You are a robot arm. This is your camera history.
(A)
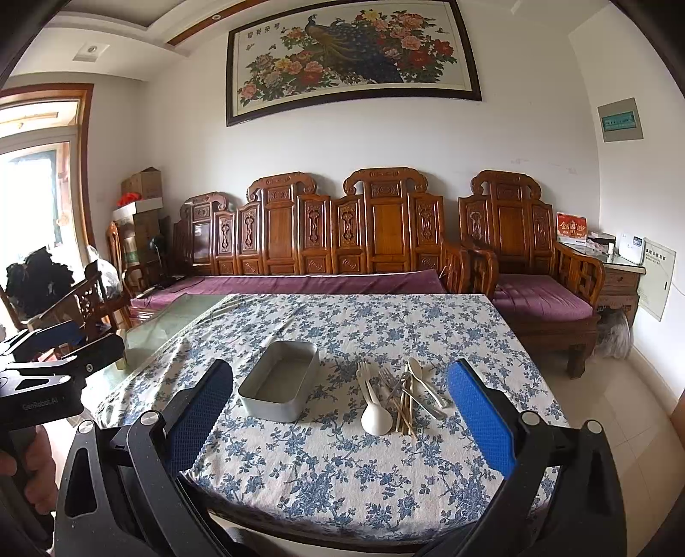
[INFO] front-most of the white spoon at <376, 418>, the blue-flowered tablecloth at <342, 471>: the blue-flowered tablecloth
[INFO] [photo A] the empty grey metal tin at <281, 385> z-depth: 0.55 meters
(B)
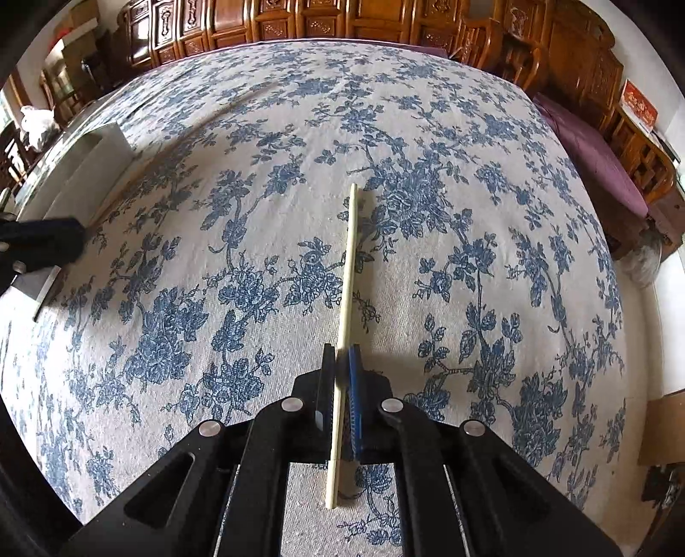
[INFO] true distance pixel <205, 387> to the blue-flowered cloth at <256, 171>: 0.16 meters
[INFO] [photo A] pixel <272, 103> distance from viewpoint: 1.49 meters
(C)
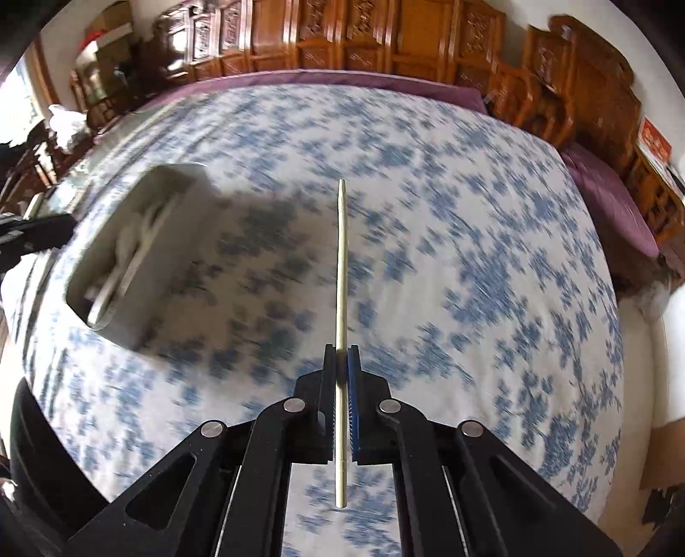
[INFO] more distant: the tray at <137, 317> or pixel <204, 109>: pixel <204, 109>
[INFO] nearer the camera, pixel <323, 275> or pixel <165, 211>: pixel <323, 275>
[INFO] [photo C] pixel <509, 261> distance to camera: 0.24 meters
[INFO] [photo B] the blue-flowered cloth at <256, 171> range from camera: 0.18 meters
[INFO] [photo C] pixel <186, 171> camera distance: 0.26 meters
